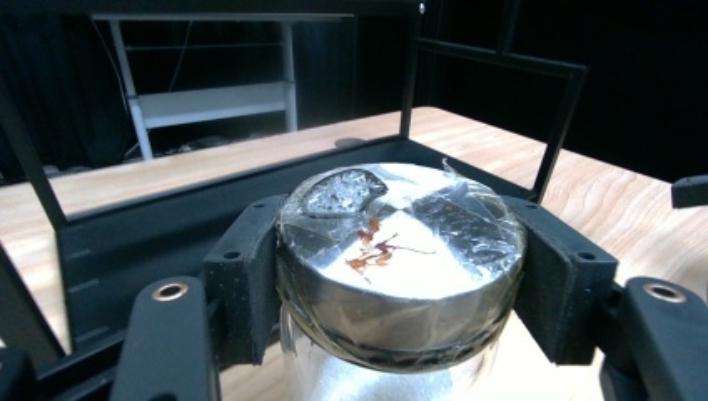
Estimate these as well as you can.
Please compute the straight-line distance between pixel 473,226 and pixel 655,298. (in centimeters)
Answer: I'd say 3.6 cm.
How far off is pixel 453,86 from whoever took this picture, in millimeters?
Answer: Around 1590 mm.
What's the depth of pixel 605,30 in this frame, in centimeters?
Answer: About 119.9 cm from the camera.
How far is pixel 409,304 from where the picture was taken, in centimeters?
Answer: The camera is 6.8 cm from pixel 409,304.
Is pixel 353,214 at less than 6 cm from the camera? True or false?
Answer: False
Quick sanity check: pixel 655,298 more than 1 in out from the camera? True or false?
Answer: True
